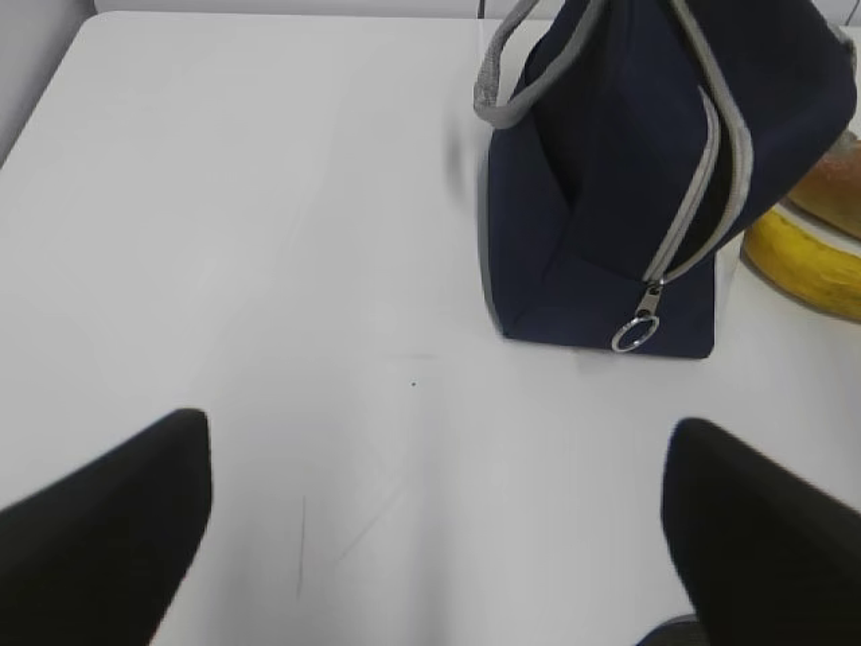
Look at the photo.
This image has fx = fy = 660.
In the gripper's own frame, what is the left/right and up/down move toward the lunch bag at pixel (632,175) (centimeters)? right 9.0 cm and up 1.7 cm
How far is the lunch bag at pixel (632,175) in front of your fingers, counting only the gripper's forward direction (centimeters)? approximately 20.8 cm
